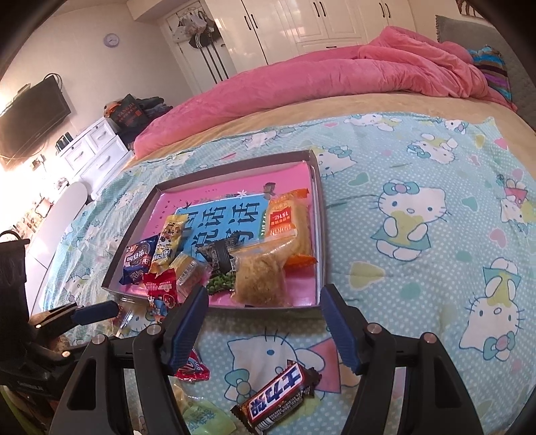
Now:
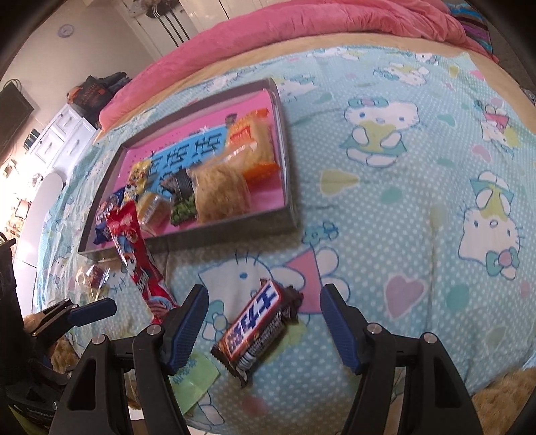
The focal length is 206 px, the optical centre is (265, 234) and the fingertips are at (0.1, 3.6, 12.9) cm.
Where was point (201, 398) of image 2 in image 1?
out of view
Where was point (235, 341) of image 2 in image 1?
[258, 407]
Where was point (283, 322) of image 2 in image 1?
[302, 397]
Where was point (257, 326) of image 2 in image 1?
[280, 399]
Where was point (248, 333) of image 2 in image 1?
[271, 403]
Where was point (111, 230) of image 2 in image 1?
[146, 287]
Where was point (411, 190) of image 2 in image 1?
[429, 287]
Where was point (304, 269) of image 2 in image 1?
[325, 354]
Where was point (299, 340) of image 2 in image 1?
[313, 411]
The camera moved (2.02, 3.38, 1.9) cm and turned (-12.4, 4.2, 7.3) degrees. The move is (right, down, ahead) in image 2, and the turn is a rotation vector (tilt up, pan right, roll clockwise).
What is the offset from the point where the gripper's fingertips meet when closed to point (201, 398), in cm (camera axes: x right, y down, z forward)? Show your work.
Same point in image 1: out of view, so can't triangulate
Depth ≈ 12.7 cm
Right of the camera ≈ -5.5 cm
Down from the camera ≈ 13.9 cm
From the fingertips = (right, down, depth) − fingertips = (-5.5, 13.9, 12.7) − (0.1, 3.6, 12.9) = (-5.6, 10.3, -0.2) cm
Between the fingers? no
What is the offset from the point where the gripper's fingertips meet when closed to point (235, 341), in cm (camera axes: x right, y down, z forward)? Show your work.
Same point in image 1: (258, 407)
Lens distortion: too large to triangulate
Depth ≈ 12.3 cm
Right of the camera ≈ -2.0 cm
Down from the camera ≈ 7.1 cm
From the fingertips = (right, down, depth) − fingertips = (-2.0, 7.1, 12.3) − (0.1, 3.6, 12.9) = (-2.1, 3.5, -0.6) cm
Between the fingers? no
